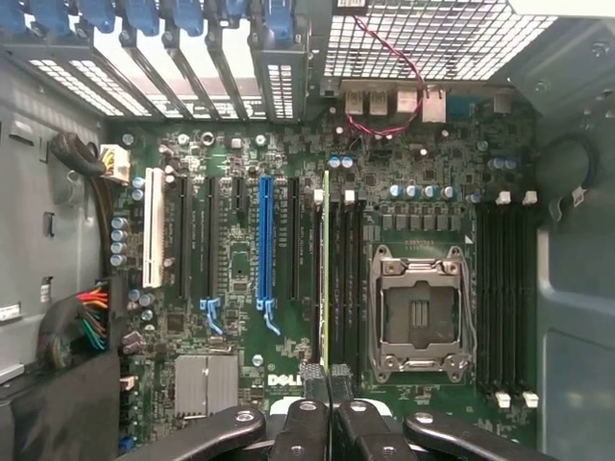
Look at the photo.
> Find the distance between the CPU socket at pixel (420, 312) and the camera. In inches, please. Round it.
11 in from the camera.
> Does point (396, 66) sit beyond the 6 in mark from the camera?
Yes.
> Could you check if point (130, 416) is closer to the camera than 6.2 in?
No.
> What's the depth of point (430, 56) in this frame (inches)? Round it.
I'd say 9 in.
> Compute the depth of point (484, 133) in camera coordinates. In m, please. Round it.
Roughly 0.29 m from the viewpoint.
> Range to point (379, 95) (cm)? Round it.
The depth is 28 cm.
